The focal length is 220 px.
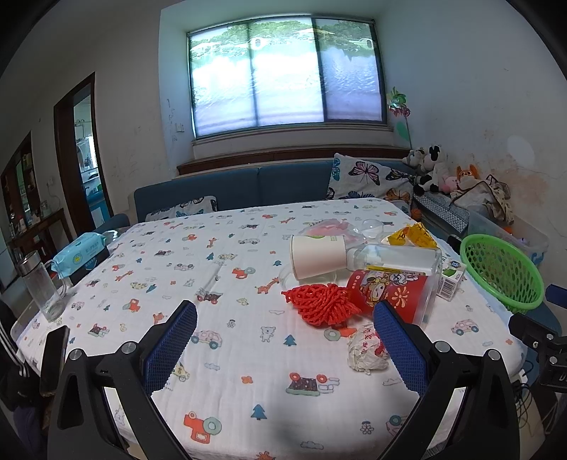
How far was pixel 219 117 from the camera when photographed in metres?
1.908

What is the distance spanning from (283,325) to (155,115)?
1.818m

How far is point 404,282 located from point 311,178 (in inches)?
49.53

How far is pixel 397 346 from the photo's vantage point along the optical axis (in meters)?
0.080

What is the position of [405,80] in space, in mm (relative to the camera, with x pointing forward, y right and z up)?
(1316, 1095, 1428)

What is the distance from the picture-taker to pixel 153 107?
4.171 ft

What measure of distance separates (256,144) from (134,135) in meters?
1.154

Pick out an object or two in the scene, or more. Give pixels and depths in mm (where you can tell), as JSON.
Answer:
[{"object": "red net", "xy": [323, 306]}, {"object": "blue wipes pack", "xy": [82, 253]}, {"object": "glass water bottle", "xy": [43, 290]}, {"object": "phone", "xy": [53, 357]}, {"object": "blue sofa", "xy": [248, 189], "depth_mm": 1430}, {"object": "wrapper ball", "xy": [365, 354], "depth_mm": 189}]

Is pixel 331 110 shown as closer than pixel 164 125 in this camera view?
No

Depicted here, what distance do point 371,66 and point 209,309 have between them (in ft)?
8.404

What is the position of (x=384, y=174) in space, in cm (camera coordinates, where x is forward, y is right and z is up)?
(126.5, 66.0, 42.9)

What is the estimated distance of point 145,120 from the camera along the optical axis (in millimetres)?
1310

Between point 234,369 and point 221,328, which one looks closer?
point 234,369

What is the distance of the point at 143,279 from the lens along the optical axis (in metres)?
0.403

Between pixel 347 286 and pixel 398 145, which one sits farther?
pixel 398 145

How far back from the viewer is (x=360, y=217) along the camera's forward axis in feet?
1.944

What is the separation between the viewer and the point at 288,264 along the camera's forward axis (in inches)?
15.47

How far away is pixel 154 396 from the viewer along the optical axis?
0.175 meters
